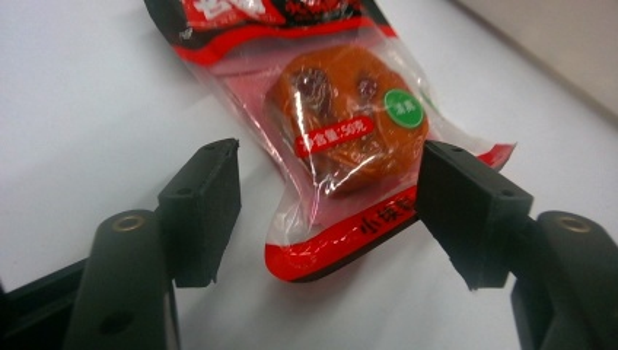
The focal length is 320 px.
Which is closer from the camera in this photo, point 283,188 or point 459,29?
point 283,188

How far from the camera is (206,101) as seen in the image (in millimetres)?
123

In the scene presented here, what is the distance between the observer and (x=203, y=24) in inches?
4.83

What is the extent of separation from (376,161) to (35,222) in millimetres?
103

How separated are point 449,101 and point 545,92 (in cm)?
7.8

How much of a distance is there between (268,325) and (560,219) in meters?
0.078

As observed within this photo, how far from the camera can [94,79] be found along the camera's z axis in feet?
0.374

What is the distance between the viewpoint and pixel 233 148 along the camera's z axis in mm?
92

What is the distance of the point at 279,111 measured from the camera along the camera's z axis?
10.8cm

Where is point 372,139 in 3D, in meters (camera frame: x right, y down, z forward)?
(0.022, -0.012, 0.108)

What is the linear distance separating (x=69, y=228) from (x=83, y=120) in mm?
38

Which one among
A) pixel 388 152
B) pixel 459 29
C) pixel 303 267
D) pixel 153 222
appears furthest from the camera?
pixel 459 29

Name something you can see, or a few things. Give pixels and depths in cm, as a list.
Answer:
- snack packet (343,139): 10.4 cm

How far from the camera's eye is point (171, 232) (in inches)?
2.63

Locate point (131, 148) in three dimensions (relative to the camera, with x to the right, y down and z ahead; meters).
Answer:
(-0.060, -0.009, 0.106)

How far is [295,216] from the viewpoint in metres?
0.096

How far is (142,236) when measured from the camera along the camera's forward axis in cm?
6.1

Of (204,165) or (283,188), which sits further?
(283,188)
